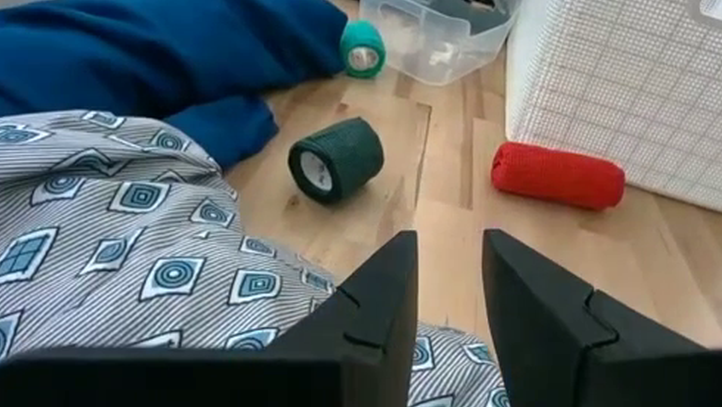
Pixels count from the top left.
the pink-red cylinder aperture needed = 4.2 cm
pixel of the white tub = 671,87
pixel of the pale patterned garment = 97,264
